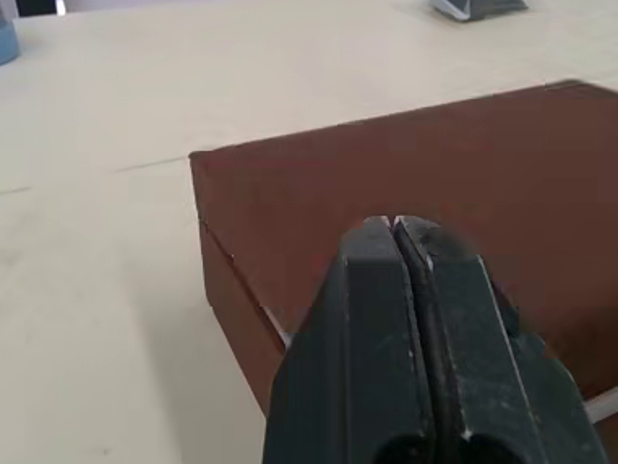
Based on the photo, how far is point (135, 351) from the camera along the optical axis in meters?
0.291

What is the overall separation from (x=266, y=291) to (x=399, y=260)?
0.128 metres

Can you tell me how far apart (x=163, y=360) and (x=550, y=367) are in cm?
24.0

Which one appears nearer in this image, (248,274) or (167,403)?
(248,274)

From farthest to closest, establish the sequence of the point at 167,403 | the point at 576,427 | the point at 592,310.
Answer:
the point at 167,403 → the point at 592,310 → the point at 576,427

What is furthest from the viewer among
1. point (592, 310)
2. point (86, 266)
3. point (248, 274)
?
point (86, 266)

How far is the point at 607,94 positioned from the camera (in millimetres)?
289

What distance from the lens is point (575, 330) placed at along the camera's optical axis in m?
0.177

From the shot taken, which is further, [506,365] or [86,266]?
[86,266]

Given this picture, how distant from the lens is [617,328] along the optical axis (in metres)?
0.185

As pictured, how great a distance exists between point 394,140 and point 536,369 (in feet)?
0.667

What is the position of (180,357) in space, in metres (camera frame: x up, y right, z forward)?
(-0.054, -0.055, 0.287)

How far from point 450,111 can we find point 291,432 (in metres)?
0.242

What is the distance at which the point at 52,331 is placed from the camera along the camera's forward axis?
0.301m

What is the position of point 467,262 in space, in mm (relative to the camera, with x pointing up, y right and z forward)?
(-3, 18, 74)

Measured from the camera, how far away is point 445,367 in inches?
2.52

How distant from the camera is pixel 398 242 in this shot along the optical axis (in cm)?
8.1

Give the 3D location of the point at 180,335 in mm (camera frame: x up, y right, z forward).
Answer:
(-46, -58, 298)

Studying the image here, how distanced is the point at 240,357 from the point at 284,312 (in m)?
0.092

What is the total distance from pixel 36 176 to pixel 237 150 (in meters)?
0.202

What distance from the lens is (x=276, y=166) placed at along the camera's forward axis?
0.254 meters

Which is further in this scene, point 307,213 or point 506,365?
point 307,213

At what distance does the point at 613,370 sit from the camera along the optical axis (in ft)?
0.631
